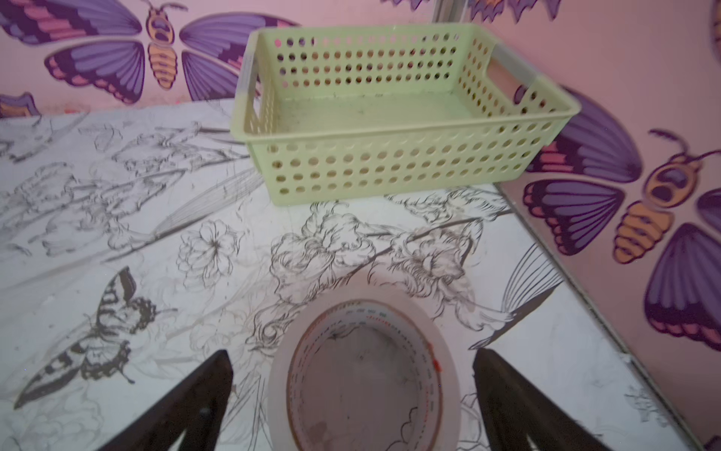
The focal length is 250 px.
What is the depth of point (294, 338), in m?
0.14
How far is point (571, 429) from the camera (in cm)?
6.0
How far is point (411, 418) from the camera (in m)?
0.16
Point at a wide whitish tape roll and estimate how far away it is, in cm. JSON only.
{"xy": [341, 392], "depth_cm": 16.5}
